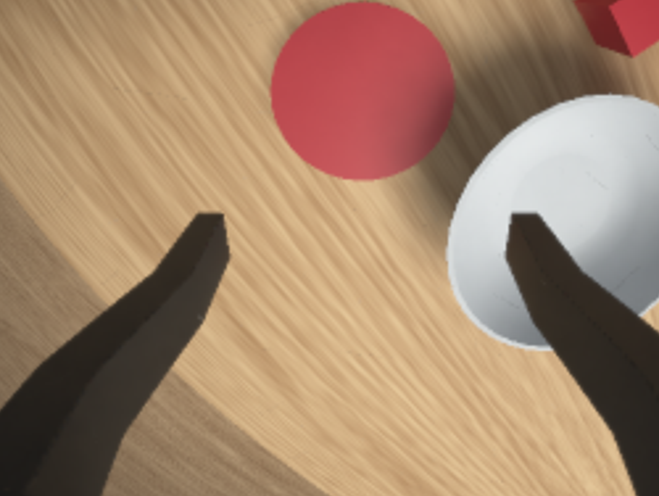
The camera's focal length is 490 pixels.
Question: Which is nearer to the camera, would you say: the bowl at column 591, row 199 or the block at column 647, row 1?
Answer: The block

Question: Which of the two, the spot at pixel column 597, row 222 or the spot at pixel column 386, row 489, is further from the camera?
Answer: The spot at pixel column 386, row 489

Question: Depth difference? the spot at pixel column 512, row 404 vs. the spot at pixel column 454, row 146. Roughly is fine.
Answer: 10 cm

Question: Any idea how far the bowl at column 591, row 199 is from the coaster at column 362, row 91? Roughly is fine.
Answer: 14 cm

